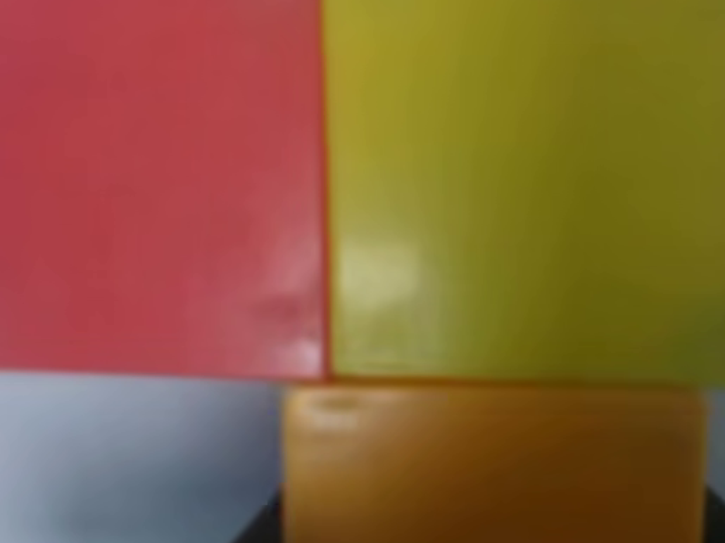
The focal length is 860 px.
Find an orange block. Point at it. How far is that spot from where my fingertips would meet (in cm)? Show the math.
Where the fingertips would meet: pixel (468, 516), depth ≈ 12.0 cm
Orange block: pixel (493, 507), depth ≈ 8.1 cm
Forward = object depth - fingertip depth = 8.1 - 12.0 = -3.9 cm
Right of the fingertips ≈ 0.2 cm
Down from the fingertips ≈ -1.1 cm
Distance = √(forward² + right² + down²) = √((-3.9)² + 0.2² + (-1.1)²) = 4.1 cm
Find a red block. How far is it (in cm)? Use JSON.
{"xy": [161, 161], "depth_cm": 7.1}
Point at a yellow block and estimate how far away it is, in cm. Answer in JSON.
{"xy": [539, 169], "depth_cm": 7.2}
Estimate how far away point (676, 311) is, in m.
0.07
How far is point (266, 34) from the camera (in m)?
0.07
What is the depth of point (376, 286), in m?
0.07
